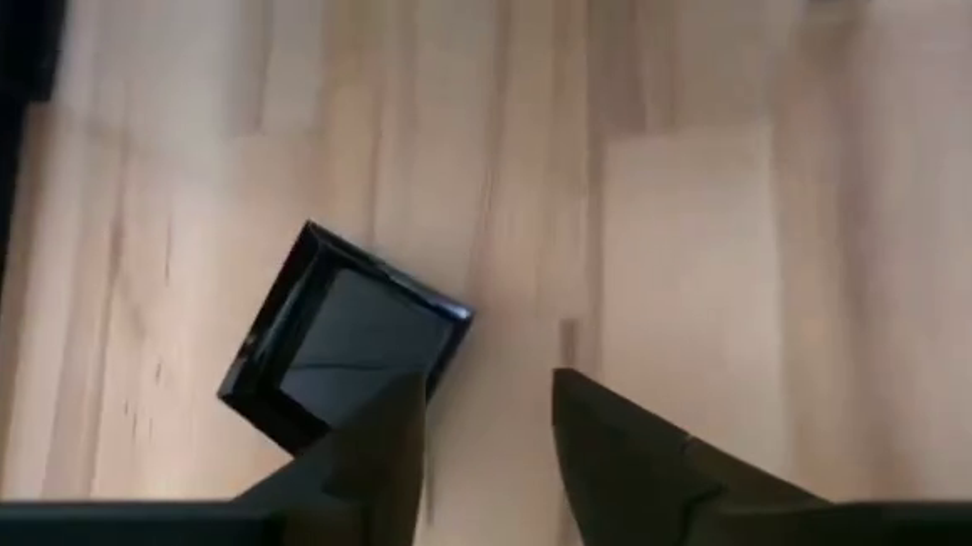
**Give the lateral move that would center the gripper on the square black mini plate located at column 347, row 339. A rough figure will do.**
left: 4 centimeters

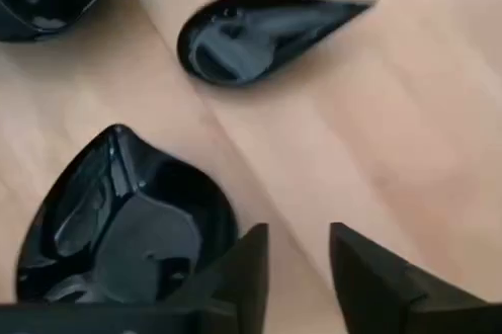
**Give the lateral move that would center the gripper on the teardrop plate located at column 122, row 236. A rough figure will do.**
left: 7 centimeters

